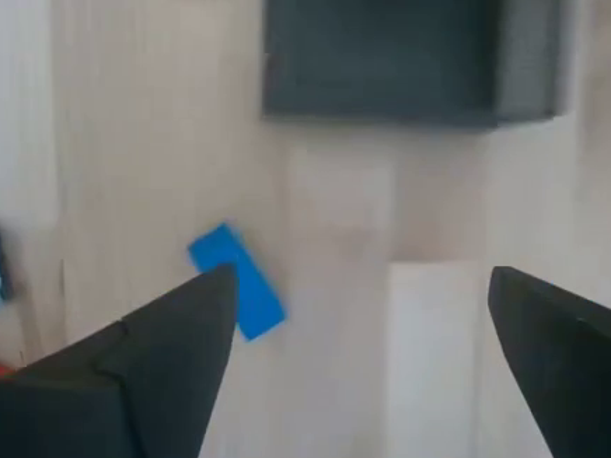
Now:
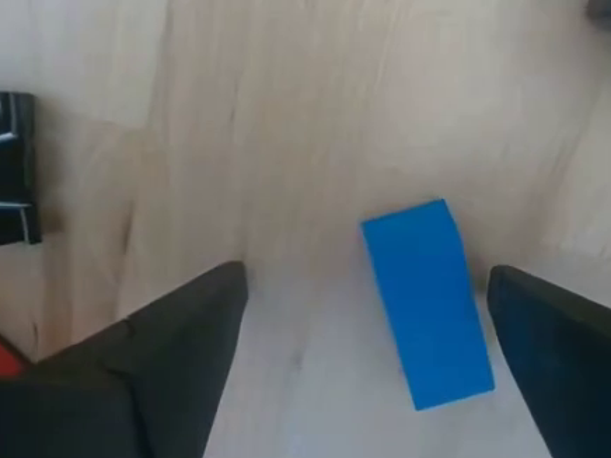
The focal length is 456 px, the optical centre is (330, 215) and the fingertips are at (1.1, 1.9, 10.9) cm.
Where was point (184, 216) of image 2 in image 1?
[91, 267]
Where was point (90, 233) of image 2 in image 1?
[41, 288]
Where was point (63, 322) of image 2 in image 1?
[36, 344]
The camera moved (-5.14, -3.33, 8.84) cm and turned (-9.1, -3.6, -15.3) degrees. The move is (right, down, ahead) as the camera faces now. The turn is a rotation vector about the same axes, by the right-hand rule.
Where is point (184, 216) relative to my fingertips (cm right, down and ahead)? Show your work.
In image 1: (91, 267)
Lens distortion: small
With the camera's turn undone = (91, 267) rotated by (9.1, 3.6, 15.3) degrees = (129, 135)
Parallax in y = 135 − 216 = -81 px
Pixels from centre = 135 − 215 = -80 px
Depth = (focal length × move down − pixels from centre × move ahead) ÷ parallax = (456 × (-3.33) − (-80) × 8.84) ÷ (-81) = (-1518.48 − (-707.2)) ÷ (-81) = -811.28 ÷ (-81) = 10.0 cm
Right of the camera = (x − centre x) × depth ÷ focal length = (184 − 330) × 10.0 ÷ 456 = -3.2 cm
Down from the camera = (y − centre y) × depth ÷ focal length = (216 − 215) × 10.0 ÷ 456 = 0.0 cm
From the fingertips = (right, down, depth) − fingertips = (-3.2, 0.0, 10.0) − (1.1, 1.9, 10.9) = (-4.3, -1.9, -0.9) cm
Between the fingers? no
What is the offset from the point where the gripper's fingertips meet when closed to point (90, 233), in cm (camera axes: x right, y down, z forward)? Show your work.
In image 1: (41, 288)
Lens distortion: small
With the camera's turn undone = (41, 288) rotated by (9.1, 3.6, 15.3) degrees = (80, 142)
Parallax in y = 142 − 233 = -91 px
Pixels from centre = 142 − 215 = -73 px
Depth = (focal length × move down − pixels from centre × move ahead) ÷ parallax = (456 × (-3.33) − (-73) × 8.84) ÷ (-91) = (-1518.48 − (-645.32)) ÷ (-91) = -873.16 ÷ (-91) = 9.6 cm
Right of the camera = (x − centre x) × depth ÷ focal length = (90 − 330) × 9.6 ÷ 456 = -5.1 cm
Down from the camera = (y − centre y) × depth ÷ focal length = (233 − 215) × 9.6 ÷ 456 = 0.4 cm
From the fingertips = (right, down, depth) − fingertips = (-5.1, 0.4, 9.6) − (1.1, 1.9, 10.9) = (-6.2, -1.5, -1.3) cm
Between the fingers? no
